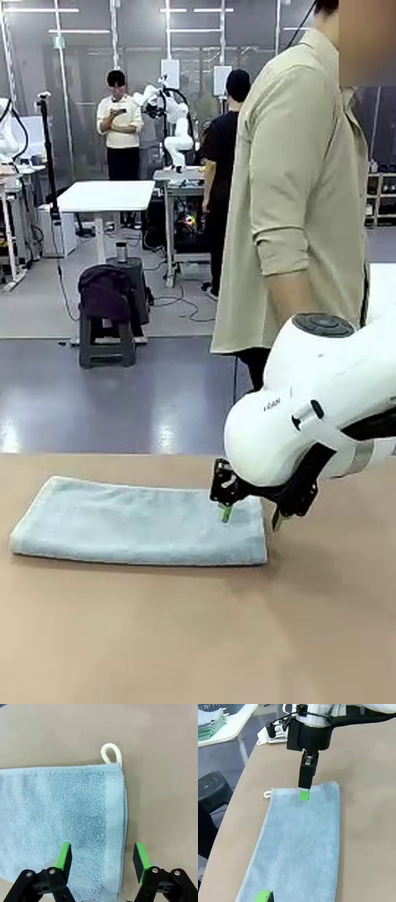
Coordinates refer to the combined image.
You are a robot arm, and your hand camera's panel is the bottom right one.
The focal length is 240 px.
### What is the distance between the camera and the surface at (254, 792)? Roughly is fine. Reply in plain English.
I'd estimate 0.65 m.

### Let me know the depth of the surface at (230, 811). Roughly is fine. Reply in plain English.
Maybe 0.61 m.

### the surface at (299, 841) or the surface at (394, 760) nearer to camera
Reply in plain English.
It looks like the surface at (299, 841) is nearer.

